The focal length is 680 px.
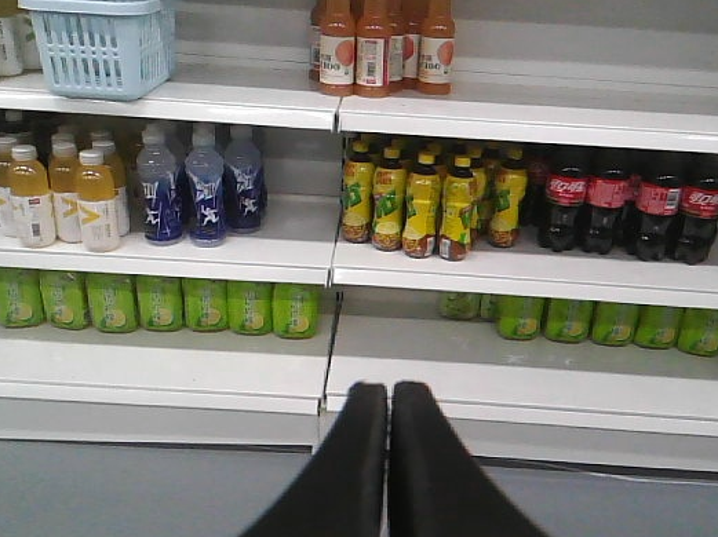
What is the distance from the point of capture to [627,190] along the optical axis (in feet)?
4.331

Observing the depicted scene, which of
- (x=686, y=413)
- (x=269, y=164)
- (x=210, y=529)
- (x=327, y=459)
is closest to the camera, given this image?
(x=327, y=459)

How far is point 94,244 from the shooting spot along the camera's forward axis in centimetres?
128.1

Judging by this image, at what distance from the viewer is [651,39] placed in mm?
1382

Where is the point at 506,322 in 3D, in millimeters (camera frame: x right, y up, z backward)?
(330, -123, -1518)

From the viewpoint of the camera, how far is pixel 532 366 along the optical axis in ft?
4.735

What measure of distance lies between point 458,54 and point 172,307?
2.666 ft

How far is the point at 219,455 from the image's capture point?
140.7 cm

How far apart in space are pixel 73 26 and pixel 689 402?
1.304 m

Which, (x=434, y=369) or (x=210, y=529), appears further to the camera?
(x=434, y=369)

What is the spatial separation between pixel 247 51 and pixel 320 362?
26.42 inches

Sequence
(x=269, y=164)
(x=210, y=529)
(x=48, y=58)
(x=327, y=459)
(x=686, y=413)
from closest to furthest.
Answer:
(x=327, y=459) < (x=48, y=58) < (x=210, y=529) < (x=686, y=413) < (x=269, y=164)

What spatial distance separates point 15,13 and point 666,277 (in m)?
1.279

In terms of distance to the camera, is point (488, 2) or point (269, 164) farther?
point (269, 164)

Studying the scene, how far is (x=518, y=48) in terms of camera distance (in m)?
1.408

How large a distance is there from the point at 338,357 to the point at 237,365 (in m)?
0.207

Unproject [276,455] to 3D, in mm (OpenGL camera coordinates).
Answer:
(-169, -382, -1409)

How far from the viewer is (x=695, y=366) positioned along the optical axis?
146.8cm

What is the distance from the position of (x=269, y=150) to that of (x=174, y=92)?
1.227 feet

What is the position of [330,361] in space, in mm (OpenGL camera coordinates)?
(-62, -197, -1444)

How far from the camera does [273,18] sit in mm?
1412

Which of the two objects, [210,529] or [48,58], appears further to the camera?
[210,529]

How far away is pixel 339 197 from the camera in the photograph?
5.203 feet
